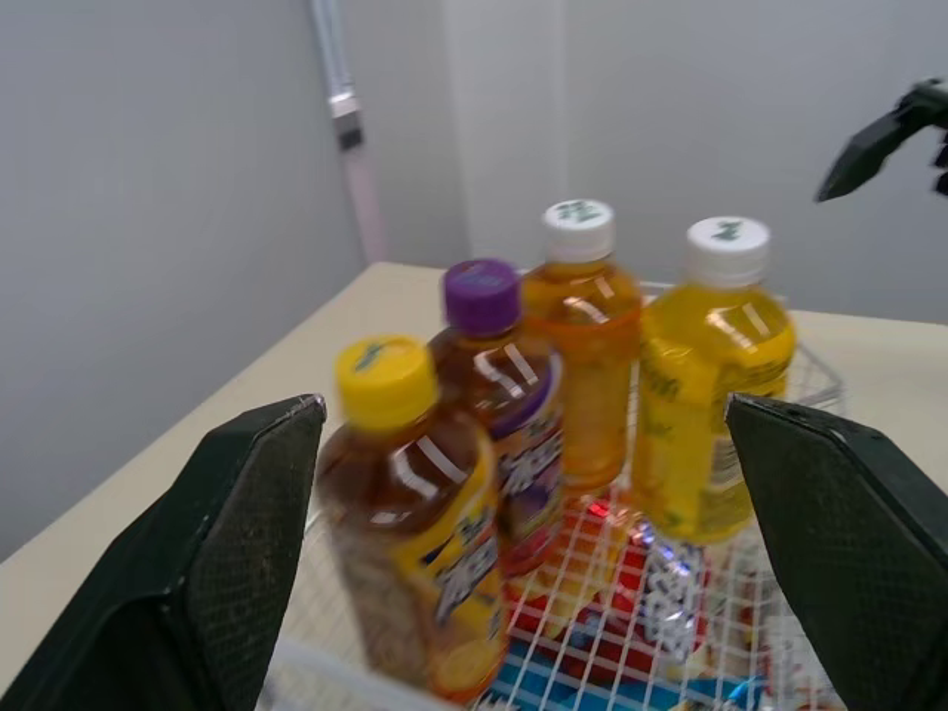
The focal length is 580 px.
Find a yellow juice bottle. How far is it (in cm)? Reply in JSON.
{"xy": [719, 336], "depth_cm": 22.6}
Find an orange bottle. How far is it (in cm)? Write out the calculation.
Location: (406, 489)
Opposite edges: (329, 527), (495, 514)
Apparent size = √((495 − 329)² + (527 − 514)²) = 167 px
Actual size ≈ 5.8 cm
Depth = focal length × actual size / apparent size = 580 × 5.8 / 167 = 20.1 cm
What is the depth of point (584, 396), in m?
0.293
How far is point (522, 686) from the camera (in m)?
0.298
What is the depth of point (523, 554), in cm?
28.8
